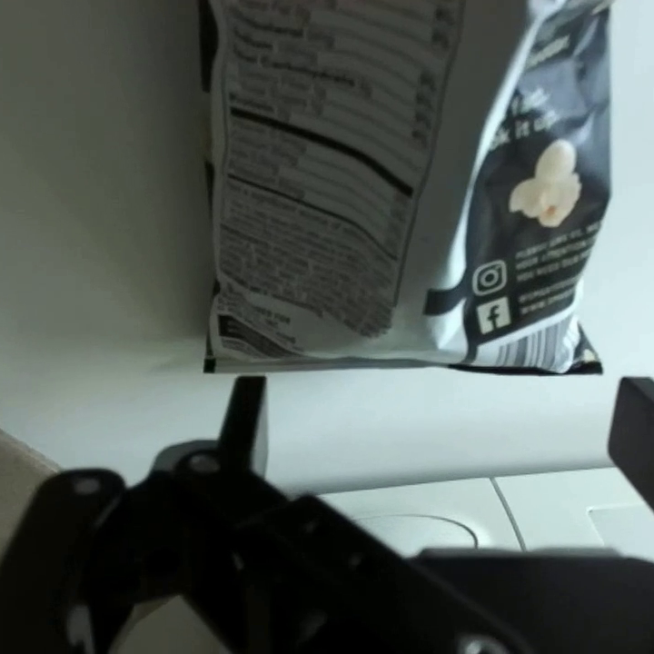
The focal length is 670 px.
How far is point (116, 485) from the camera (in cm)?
10.9
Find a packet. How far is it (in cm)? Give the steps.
Position in the image: (326, 183)
Edge pixels: (211, 185), (611, 187)
Apparent size = sqrt((611 - 211)^2 + (187 - 185)^2) = 400 px
Real size: about 9.6 cm
Distance = focal length * real size / apparent size = 670 * 9.6 / 400 = 16.1 cm
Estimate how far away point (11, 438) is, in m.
0.232
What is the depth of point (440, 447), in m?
0.274
